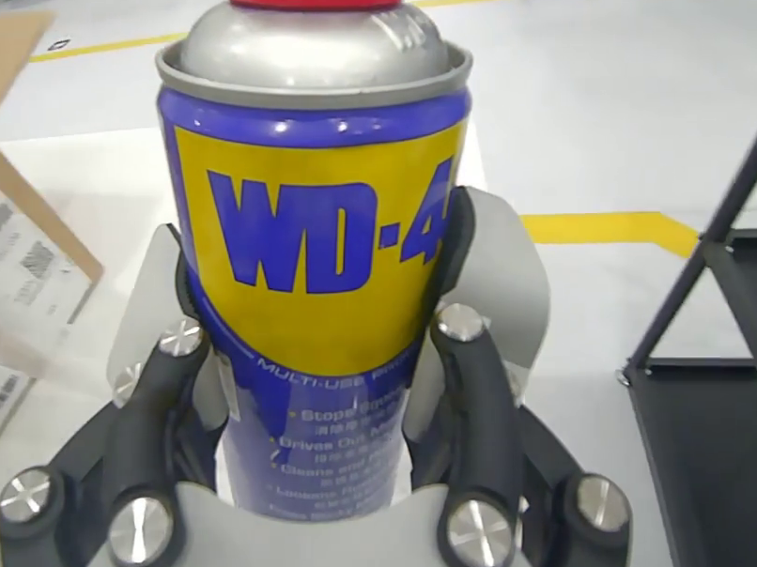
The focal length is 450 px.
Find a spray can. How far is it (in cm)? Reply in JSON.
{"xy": [313, 107], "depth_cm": 7.0}
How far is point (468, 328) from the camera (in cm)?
8.1
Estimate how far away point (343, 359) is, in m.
0.092
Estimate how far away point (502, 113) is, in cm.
152.0
